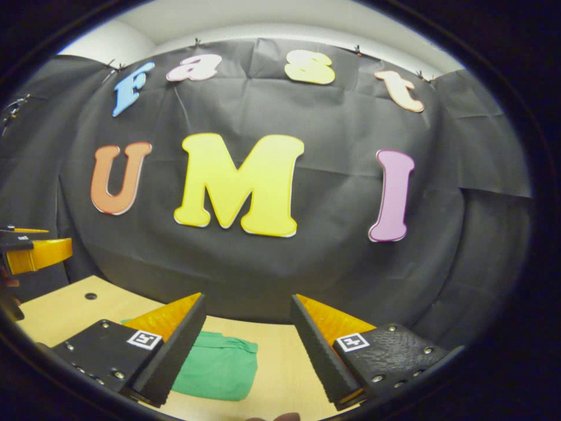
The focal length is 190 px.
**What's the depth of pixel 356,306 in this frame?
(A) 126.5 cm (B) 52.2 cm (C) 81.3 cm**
(B)

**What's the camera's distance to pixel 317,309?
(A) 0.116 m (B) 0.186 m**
(A)

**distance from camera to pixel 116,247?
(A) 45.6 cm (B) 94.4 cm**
(A)

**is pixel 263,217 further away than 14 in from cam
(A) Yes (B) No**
(A)

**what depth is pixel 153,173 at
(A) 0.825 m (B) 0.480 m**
(B)

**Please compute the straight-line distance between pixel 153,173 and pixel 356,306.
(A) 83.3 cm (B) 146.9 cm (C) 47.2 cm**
(A)

